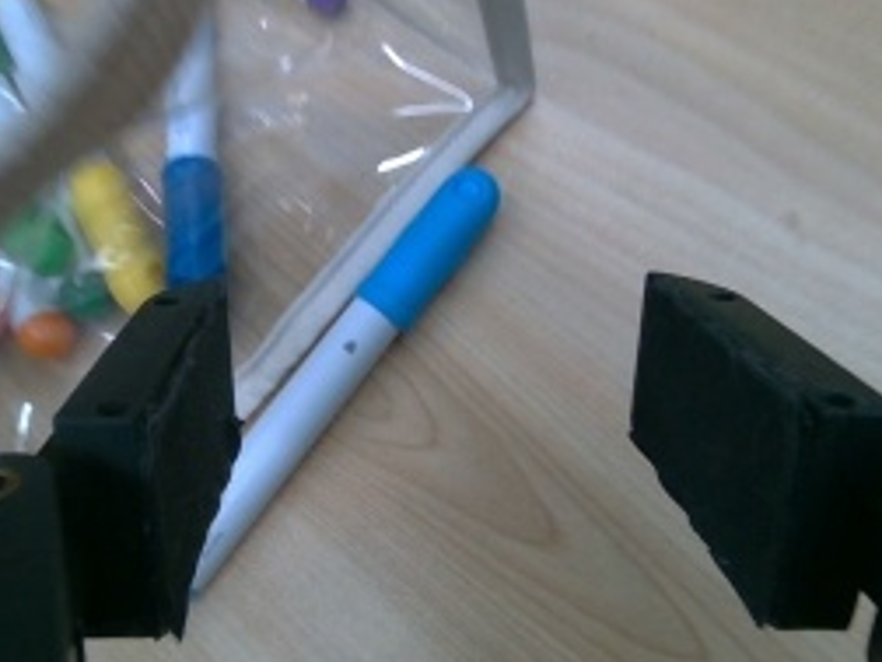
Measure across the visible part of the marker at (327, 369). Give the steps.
Real size: about 1.4 cm
Opposite edges: (309, 355), (353, 390)
Apparent size = sqrt((353 - 309)^2 + (390 - 355)^2) = 56 px
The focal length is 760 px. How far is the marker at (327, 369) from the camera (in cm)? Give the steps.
Depth = focal length * real size / apparent size = 760 * 1.4 / 56 = 19.0 cm
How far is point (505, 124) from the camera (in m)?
0.217
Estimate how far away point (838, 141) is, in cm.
20.3
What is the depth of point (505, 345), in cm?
19.9
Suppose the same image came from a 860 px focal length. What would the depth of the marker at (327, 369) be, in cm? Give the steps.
Depth = focal length * real size / apparent size = 860 * 1.4 / 56 = 21.5 cm
